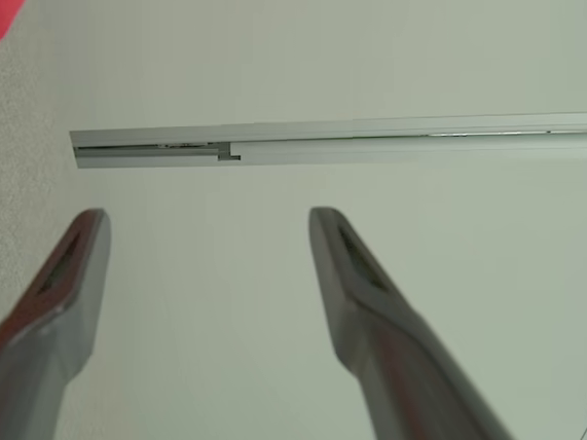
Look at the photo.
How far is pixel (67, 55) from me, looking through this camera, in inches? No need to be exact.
25
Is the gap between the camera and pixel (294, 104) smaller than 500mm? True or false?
False
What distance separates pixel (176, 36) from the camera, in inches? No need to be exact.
26
